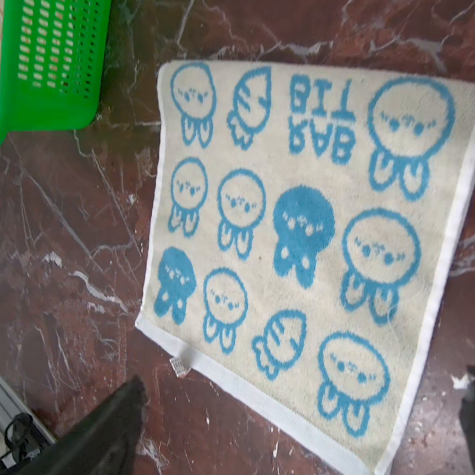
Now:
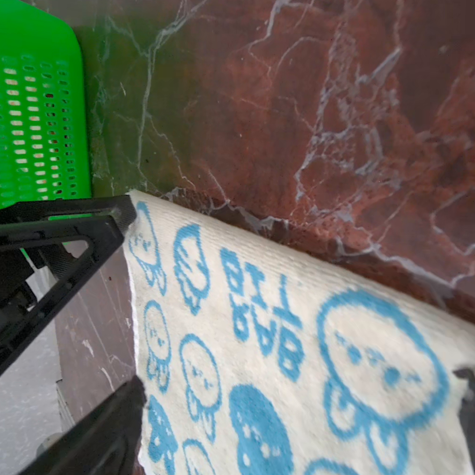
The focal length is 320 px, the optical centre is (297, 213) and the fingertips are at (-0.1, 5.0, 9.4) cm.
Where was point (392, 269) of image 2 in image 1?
[407, 48]
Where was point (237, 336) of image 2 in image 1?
[291, 151]
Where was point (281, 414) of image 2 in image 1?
[328, 195]
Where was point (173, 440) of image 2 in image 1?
[189, 283]
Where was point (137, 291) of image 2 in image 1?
[167, 154]
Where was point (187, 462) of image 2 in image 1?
[207, 295]
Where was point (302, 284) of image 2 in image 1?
[365, 80]
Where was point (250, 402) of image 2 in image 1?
[300, 197]
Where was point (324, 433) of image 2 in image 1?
[367, 192]
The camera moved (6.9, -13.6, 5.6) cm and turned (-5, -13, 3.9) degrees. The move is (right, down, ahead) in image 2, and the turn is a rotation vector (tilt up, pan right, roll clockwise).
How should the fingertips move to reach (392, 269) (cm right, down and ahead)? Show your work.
Same point in image 1: (407, 48)
Lens distortion: small
With the camera's turn undone = (407, 48) rotated by (5, 13, -3.9) degrees = (491, -22)
Parallax in y = -22 − 269 = -291 px
Pixels from centre = -22 − 213 = -235 px
Depth = (focal length × move down − pixels from centre × move ahead) / parallax = (320 × (-13.6) − (-235) × 5.6) / (-291) = (-4352 − (-1316)) / (-291) = -3036 / (-291) = 10.4 cm
Right of the camera = (x − centre x) × depth / focal length = (392 − 297) × 10.4 / 320 = 3.1 cm
Down from the camera = (y − centre y) × depth / focal length = (269 − 213) × 10.4 / 320 = 1.8 cm
Offset = (right, down, depth) − fingertips = (3.1, 1.8, 10.4) − (-0.1, 5.0, 9.4) = (3.2, -3.2, 1.0) cm
Would closing now pinch that exact spot? no
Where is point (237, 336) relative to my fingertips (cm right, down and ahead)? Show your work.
Same point in image 1: (291, 151)
Lens distortion: small
With the camera's turn undone = (291, 151) rotated by (5, 13, -3.9) degrees = (360, 118)
Parallax in y = 118 − 336 = -218 px
Pixels from centre = 118 − 213 = -95 px
Depth = (focal length × move down − pixels from centre × move ahead) / parallax = (320 × (-13.6) − (-95) × 5.6) / (-218) = (-4352 − (-532)) / (-218) = -3820 / (-218) = 17.5 cm
Right of the camera ≈ -3.3 cm
Down from the camera ≈ 6.3 cm
Offset = (right, down, depth) − fingertips = (-3.3, 6.3, 17.5) − (-0.1, 5.0, 9.4) = (-3.2, 1.3, 8.1) cm
Would closing now pinch that exact spot? no
